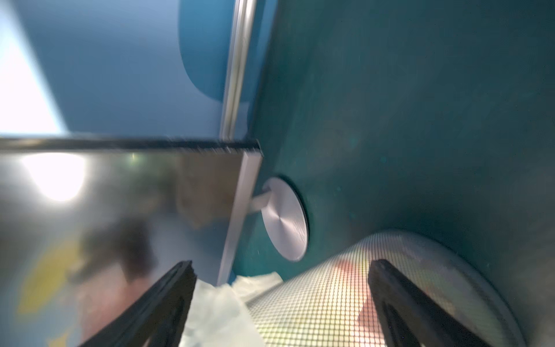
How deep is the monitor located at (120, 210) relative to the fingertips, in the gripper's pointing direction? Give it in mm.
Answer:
69 mm
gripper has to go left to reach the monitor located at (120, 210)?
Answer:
yes
